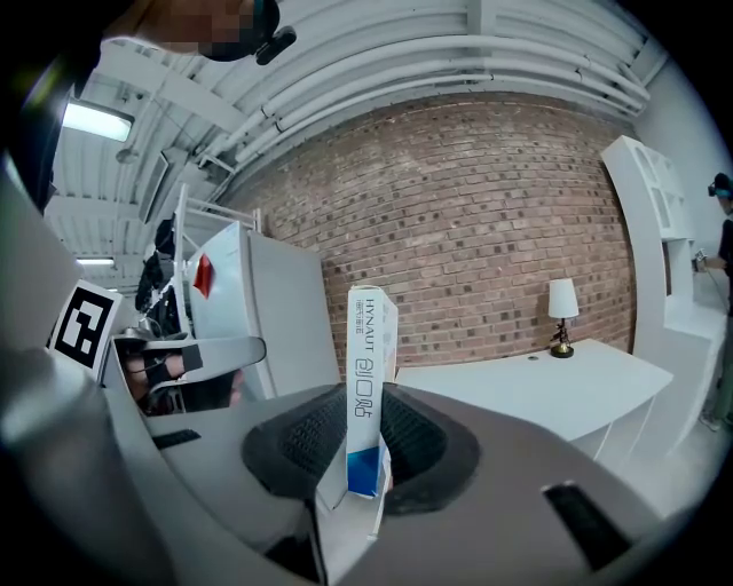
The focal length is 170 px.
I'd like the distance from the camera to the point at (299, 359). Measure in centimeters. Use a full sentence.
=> Along the camera's viewing axis, the point at (299, 359) is 69.6 centimeters out.
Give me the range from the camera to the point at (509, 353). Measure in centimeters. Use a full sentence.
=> The point at (509, 353) sits 75.8 centimeters from the camera.
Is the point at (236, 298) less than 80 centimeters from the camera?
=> yep
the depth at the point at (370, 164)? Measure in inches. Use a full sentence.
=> Relative to the camera, the point at (370, 164) sits at a depth of 36.8 inches.
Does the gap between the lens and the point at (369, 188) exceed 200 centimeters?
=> nope
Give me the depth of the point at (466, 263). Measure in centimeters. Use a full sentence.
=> The distance between the lens and the point at (466, 263) is 81.6 centimeters.
